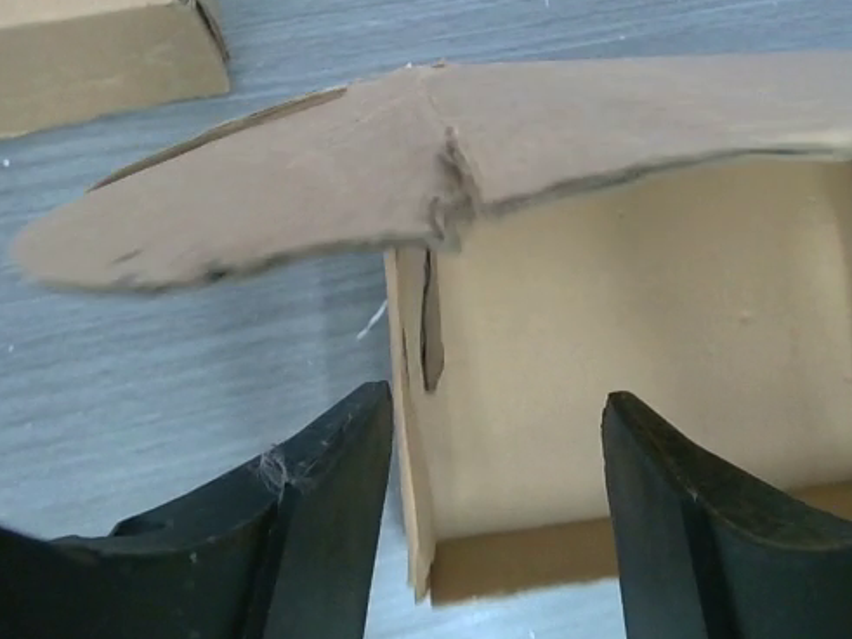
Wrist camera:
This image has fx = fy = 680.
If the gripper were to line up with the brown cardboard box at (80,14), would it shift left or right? Left, judging by the image.
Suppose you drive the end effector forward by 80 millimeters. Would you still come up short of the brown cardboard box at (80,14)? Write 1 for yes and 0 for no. 1
